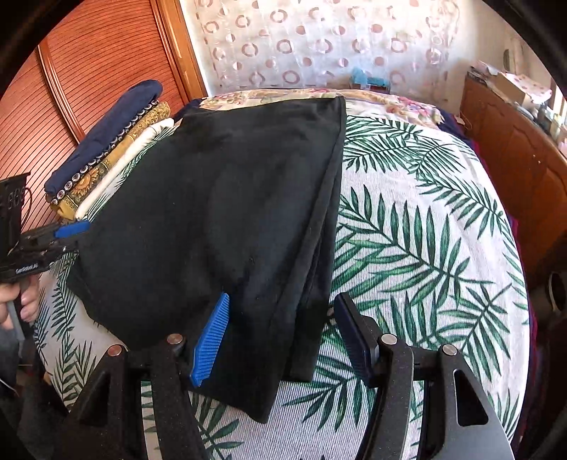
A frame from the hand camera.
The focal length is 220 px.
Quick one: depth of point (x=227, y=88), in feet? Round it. 5 feet
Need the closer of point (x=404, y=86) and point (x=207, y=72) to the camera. Point (x=404, y=86)
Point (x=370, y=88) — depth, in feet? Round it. 4 feet
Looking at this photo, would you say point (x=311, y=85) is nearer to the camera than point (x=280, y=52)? No
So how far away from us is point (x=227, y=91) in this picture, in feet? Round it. 5 feet
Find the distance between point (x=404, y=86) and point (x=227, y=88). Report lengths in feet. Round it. 5 feet
